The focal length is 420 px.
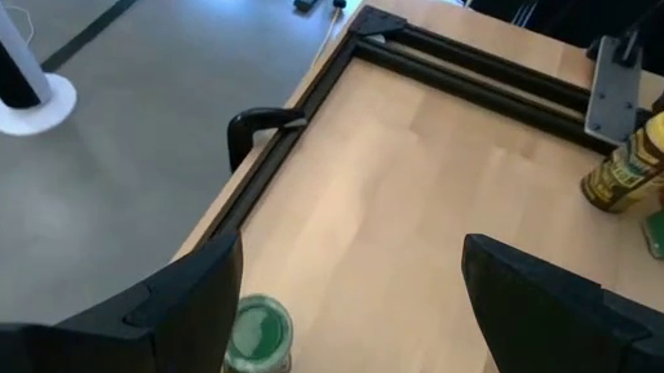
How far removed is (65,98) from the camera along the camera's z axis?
1.45 m

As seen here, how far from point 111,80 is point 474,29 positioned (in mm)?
1444

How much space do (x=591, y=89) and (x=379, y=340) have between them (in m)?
0.42

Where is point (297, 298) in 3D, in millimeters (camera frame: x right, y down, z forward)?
(-30, 97, 362)

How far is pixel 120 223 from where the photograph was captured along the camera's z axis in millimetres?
1259

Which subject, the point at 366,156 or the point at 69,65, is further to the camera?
the point at 69,65

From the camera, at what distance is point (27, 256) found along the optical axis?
3.836 ft

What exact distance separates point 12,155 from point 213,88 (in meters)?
0.73

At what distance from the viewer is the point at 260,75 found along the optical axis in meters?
1.65

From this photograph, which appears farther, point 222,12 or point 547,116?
point 222,12

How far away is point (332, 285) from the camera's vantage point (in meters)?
0.37

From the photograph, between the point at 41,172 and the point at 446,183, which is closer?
the point at 446,183

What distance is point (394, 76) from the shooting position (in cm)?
51.8

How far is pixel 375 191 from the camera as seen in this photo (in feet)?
1.41

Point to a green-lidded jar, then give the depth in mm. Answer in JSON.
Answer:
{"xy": [260, 336], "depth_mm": 241}

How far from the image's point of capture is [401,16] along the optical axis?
56.7cm

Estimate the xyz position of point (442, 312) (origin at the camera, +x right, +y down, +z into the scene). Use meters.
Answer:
(0.095, 0.110, 0.372)

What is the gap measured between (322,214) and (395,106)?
0.557 feet
